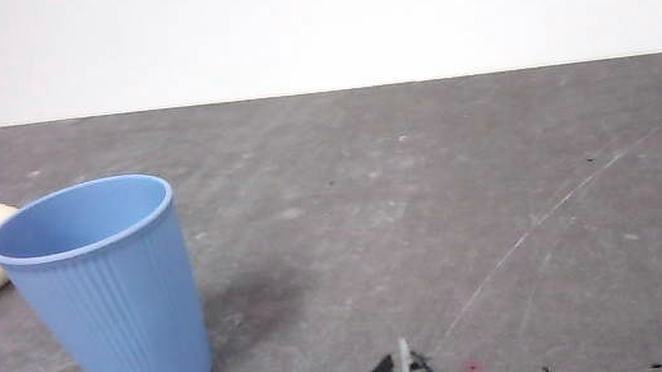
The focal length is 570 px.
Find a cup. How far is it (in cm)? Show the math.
Position in the image: (93, 252)
Edge pixels: (58, 339), (182, 241)
Size in pixels = √((182 - 58)² + (339 - 241)²) = 158 px
Actual size ≈ 7.1 cm
Distance = focal length · actual size / size in pixels = 570 · 7.1 / 158 = 25.6 cm
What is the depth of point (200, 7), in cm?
68.6
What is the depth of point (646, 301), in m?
0.318
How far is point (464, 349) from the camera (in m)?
0.308
